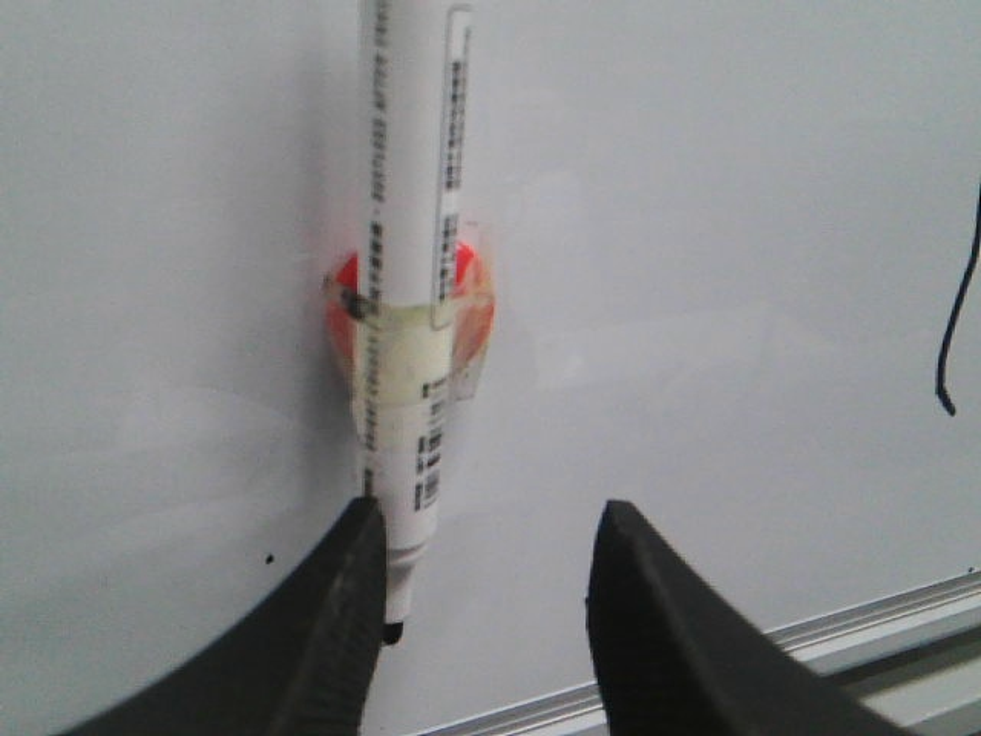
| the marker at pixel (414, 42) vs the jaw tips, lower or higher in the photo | Higher. |
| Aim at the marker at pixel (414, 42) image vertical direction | Up. |
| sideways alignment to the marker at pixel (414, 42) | Left 0.9cm. |
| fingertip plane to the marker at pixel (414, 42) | 0.7cm. |
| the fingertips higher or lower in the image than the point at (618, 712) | Higher. |
